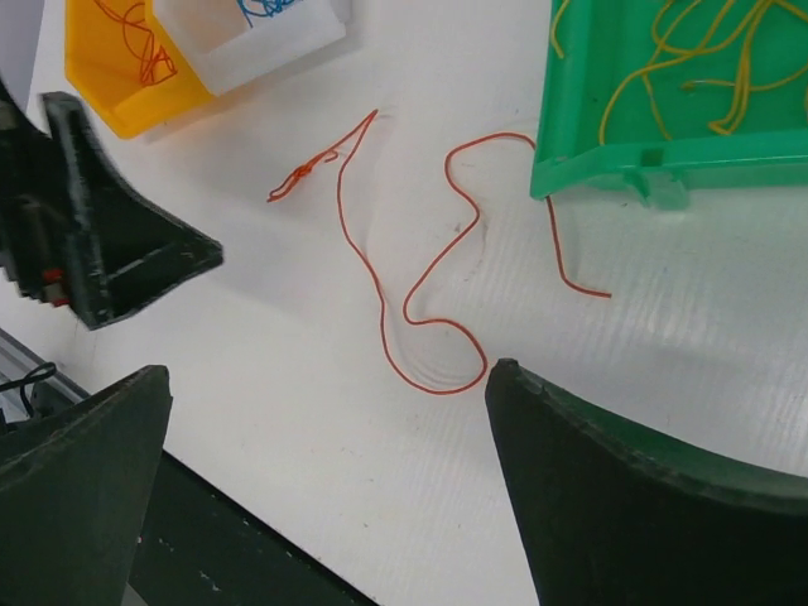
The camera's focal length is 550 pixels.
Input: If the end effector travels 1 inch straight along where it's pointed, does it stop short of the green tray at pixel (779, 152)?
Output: Yes.
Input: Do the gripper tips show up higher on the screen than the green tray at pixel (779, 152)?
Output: No.
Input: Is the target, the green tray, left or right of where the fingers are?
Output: Right.
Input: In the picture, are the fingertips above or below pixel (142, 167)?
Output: Below.
